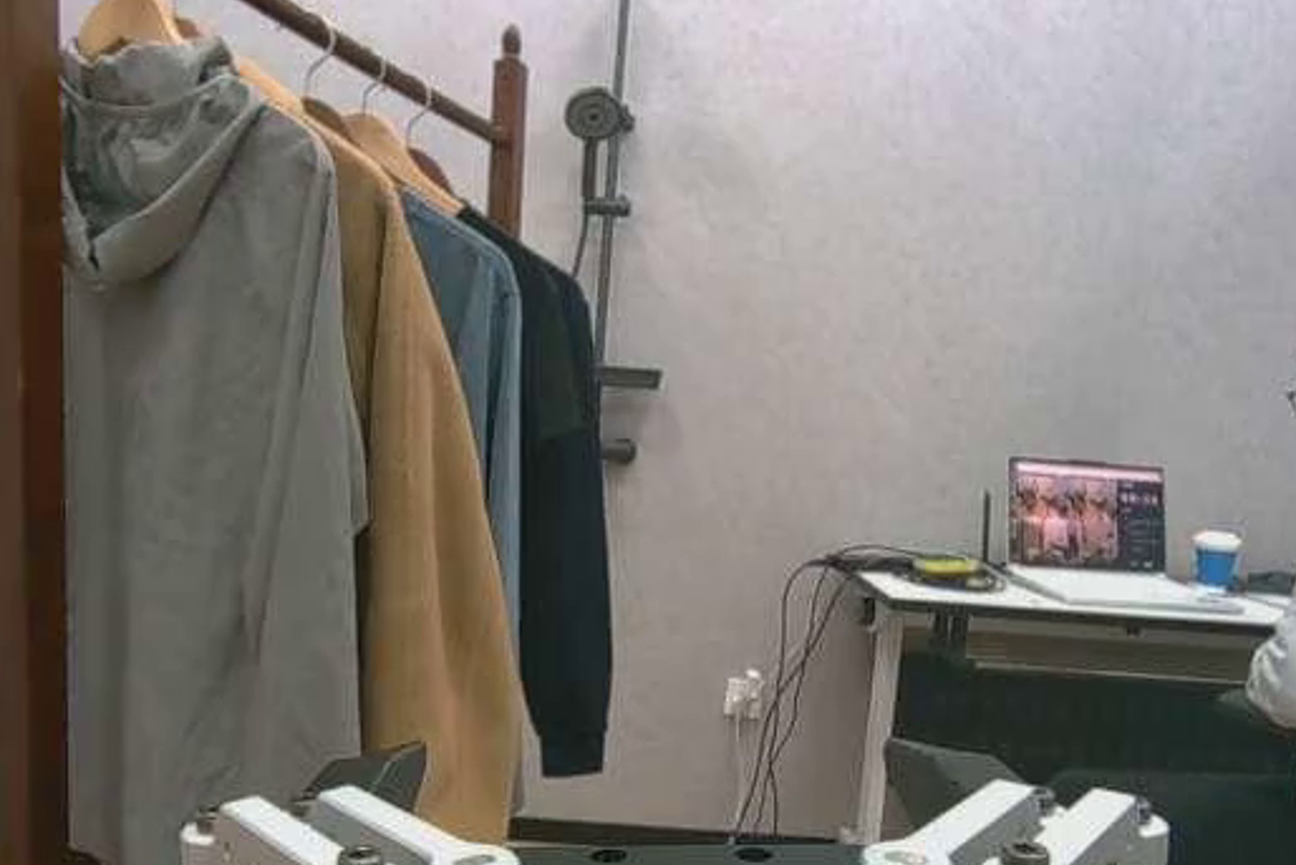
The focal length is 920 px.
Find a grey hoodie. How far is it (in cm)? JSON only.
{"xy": [213, 437], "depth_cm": 67.8}
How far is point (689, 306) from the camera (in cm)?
201.5
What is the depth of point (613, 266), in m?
2.010
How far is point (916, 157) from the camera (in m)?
1.985
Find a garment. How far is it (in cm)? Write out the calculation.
Position in the image: (566, 651)
Opposite edges: (523, 246), (592, 773)
Span in pixels = √((592 − 523)² + (773 − 246)²) = 531 px
Actual span ≈ 65.1 cm
Distance from the camera = focal length × actual span ÷ span in pixels = 920 × 65.1 ÷ 531 = 112.8 cm
